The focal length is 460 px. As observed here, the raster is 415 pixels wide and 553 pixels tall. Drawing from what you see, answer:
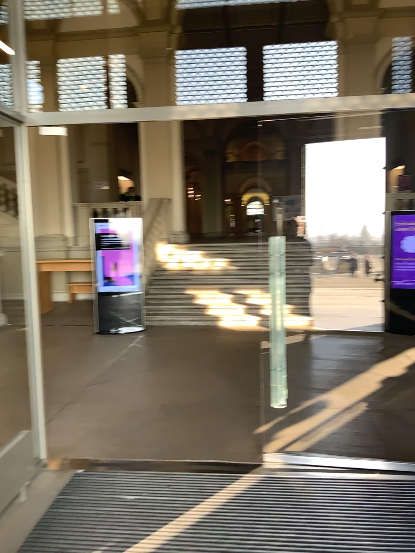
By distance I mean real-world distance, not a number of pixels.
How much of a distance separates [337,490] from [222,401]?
5.22 feet

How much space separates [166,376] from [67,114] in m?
2.99

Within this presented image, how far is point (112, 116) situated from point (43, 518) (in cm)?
243

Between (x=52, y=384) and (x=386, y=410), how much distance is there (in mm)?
3186

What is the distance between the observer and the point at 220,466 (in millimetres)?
3051

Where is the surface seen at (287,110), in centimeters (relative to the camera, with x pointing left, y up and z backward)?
(-48, 95, -273)

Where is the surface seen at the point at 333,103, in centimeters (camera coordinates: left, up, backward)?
(-75, 99, -274)

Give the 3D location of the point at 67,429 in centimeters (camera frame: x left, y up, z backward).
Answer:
(110, -126, -363)

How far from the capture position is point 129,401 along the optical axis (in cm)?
422

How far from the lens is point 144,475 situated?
2.96 meters

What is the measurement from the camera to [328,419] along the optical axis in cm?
374

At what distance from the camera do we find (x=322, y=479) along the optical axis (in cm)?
286

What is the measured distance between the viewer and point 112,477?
2.94m

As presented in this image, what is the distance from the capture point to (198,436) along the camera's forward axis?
349cm

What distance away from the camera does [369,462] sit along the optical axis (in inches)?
119

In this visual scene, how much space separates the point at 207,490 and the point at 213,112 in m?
2.35

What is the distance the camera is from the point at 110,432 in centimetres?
360
